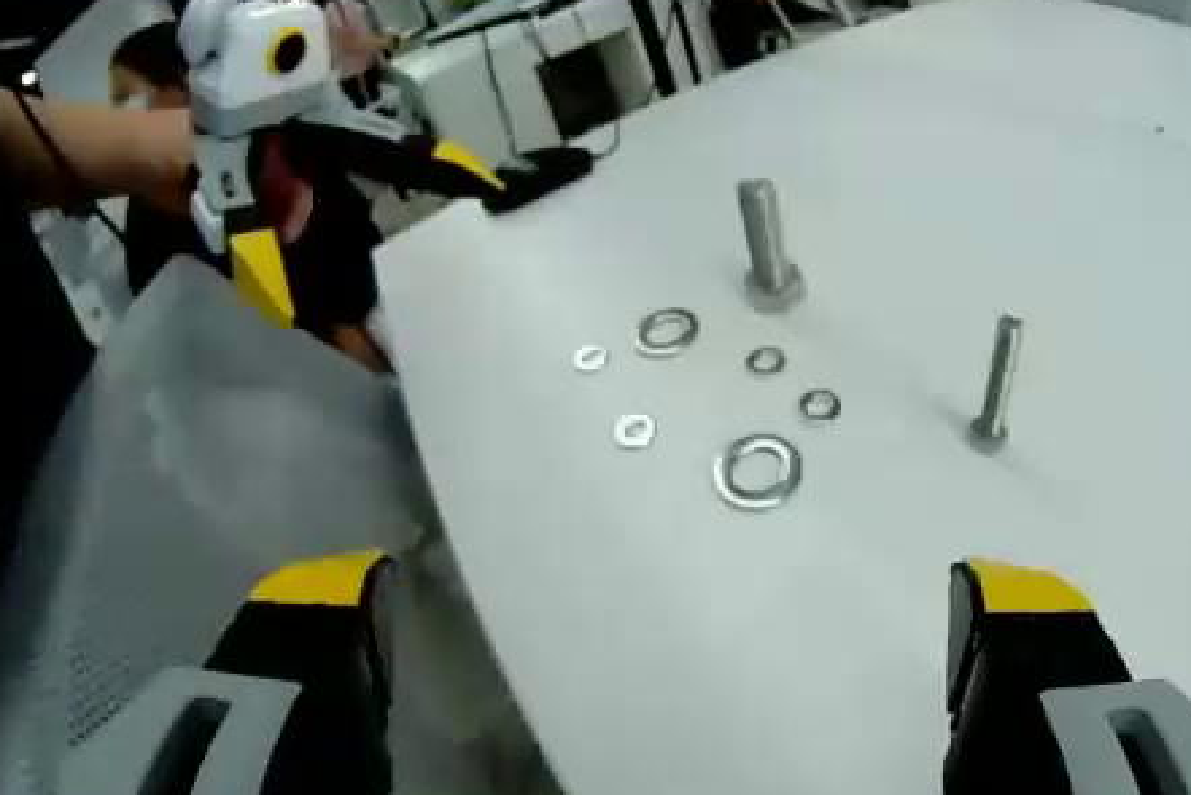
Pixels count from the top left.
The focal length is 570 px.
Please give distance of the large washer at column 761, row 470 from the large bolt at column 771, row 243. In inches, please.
4.4 inches
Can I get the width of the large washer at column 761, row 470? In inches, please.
1.4 inches
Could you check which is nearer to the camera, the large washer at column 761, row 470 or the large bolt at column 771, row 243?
the large washer
